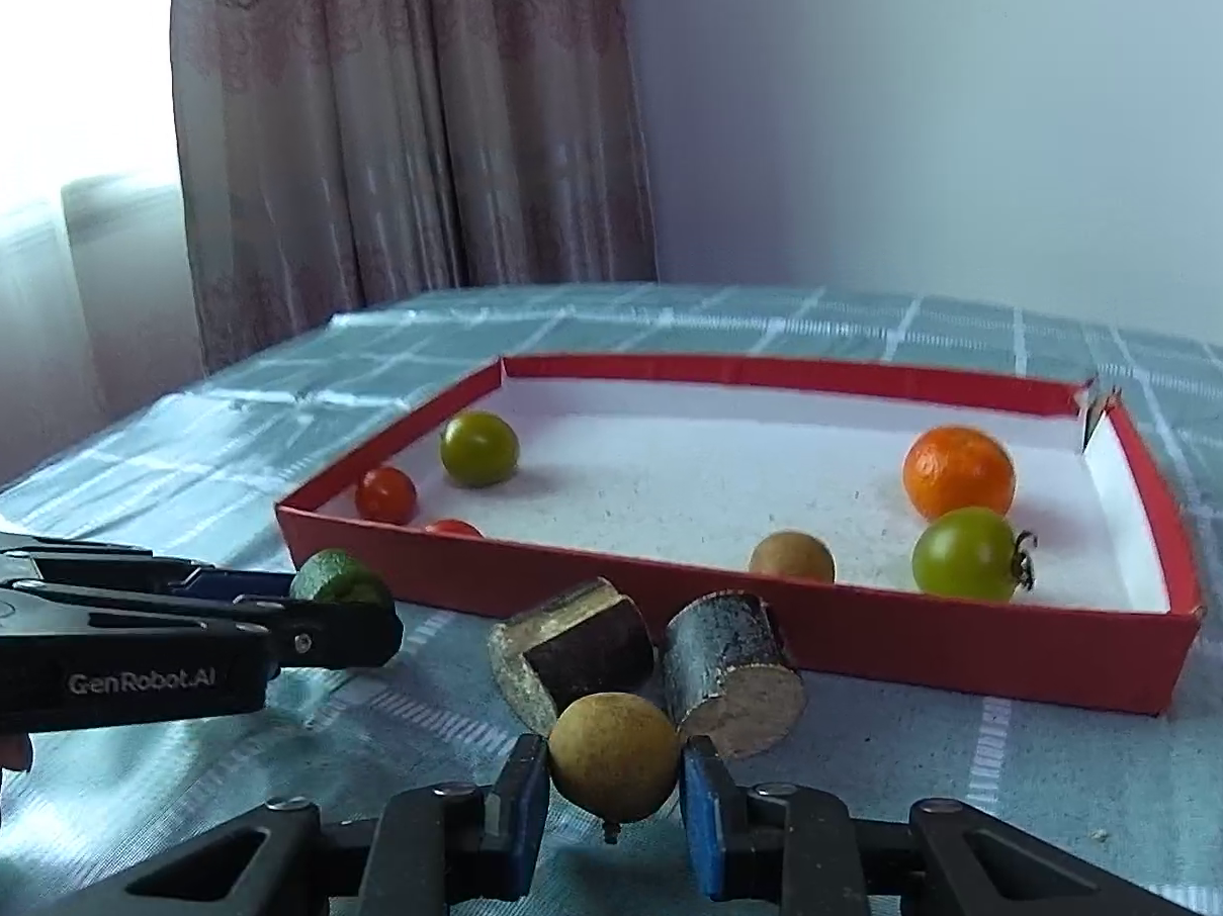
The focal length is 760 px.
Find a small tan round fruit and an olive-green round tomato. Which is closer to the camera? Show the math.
Small tan round fruit: pixel (612, 745), depth ≈ 13.1 cm
Olive-green round tomato: pixel (477, 444), depth ≈ 32.4 cm
Compare the depths: 13.1 < 32.4
Closer to the camera: small tan round fruit
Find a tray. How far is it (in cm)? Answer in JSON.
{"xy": [658, 466], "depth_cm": 33.7}
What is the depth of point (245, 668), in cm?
14.6
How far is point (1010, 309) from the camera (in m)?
0.569
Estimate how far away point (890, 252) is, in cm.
108.5
